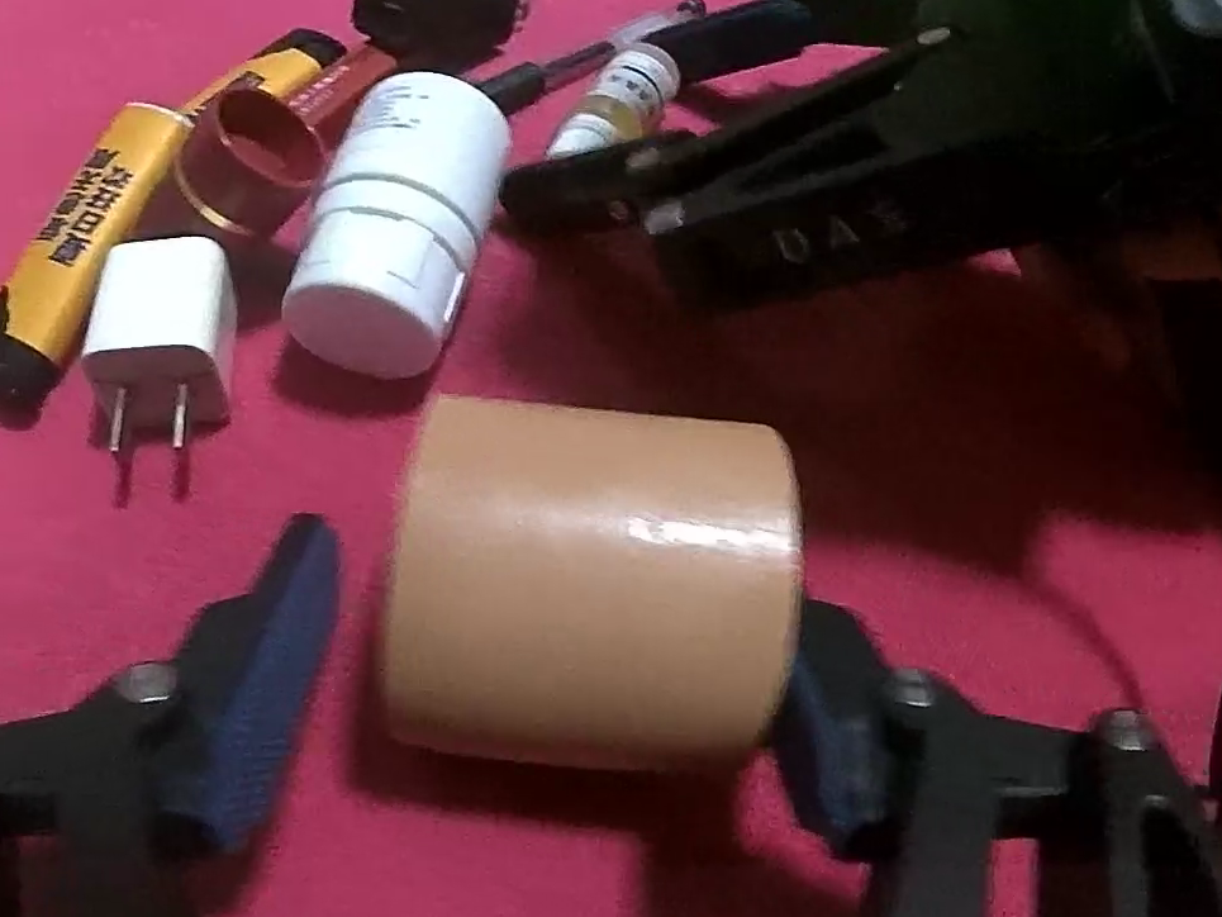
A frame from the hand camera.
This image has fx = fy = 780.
Thinking about the yellow lighter, would the tan tape roll need to go farther away from the camera or closer to the camera to end up in the same spot?
=> farther
With the yellow lighter as reference, answer right or left: where is the white pill bottle in the image?
=> right
With the white pill bottle as the goal, is the required motion of the white plug to the left or to the right in the image?
=> right
Is the width of the white pill bottle over 6.7 cm? True or false?
=> false
To bring the tan tape roll to the yellow lighter, is the motion to the right or to the left in the image?
=> left
If someone slid the tan tape roll over to the yellow lighter, would it travel up or down in the frame?
=> up
To get the tan tape roll to the white plug, which way does it have to go in the frame: down or up?
=> up
